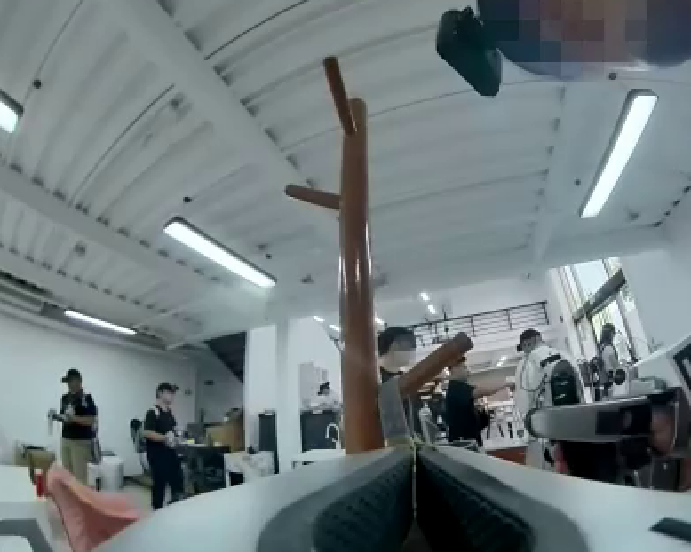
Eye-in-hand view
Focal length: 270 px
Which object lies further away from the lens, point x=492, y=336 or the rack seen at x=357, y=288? Point x=492, y=336.
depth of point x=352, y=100 1.3 feet.
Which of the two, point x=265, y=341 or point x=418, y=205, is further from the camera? Point x=265, y=341.
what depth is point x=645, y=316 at 8.6 feet.
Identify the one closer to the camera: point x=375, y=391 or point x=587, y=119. Point x=375, y=391.
